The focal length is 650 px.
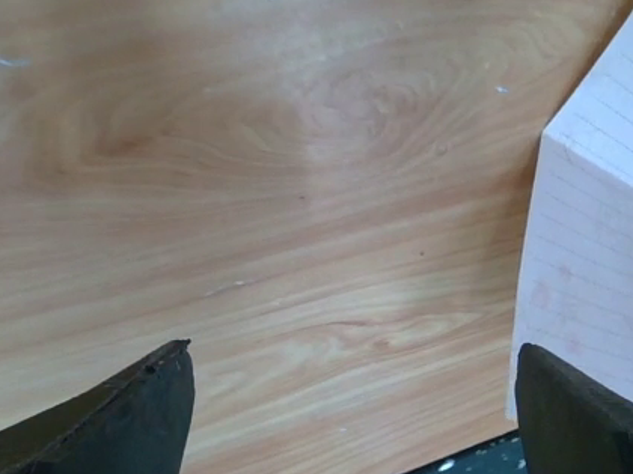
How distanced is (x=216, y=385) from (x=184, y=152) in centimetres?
8.6

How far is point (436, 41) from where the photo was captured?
20.1cm

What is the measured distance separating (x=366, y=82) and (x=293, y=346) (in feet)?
0.313

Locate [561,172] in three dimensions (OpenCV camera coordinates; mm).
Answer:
(88, -23, 230)

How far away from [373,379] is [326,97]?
11.3 cm

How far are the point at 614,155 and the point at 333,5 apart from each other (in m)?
0.125

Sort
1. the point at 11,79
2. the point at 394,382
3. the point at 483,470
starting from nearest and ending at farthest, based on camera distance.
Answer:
the point at 11,79, the point at 394,382, the point at 483,470

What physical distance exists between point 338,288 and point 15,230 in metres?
0.102

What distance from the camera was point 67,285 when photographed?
198 millimetres

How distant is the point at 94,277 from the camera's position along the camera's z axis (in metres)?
0.199

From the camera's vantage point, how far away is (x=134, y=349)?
0.702ft

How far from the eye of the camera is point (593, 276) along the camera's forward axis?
0.756 feet

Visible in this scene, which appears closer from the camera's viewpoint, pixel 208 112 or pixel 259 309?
pixel 208 112

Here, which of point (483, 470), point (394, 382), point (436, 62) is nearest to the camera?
point (436, 62)

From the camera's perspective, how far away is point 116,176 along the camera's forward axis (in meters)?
0.189

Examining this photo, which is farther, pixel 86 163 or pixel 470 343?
pixel 470 343

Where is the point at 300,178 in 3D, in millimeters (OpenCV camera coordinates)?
(-5, -18, 206)

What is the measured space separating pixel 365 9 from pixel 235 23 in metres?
0.037

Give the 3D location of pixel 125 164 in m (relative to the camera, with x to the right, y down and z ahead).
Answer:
(-0.053, -0.020, 0.188)

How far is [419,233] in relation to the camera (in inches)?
9.00

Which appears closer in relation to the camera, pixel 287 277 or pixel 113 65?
pixel 113 65

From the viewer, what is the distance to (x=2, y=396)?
0.678 feet

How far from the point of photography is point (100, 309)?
20.4 centimetres
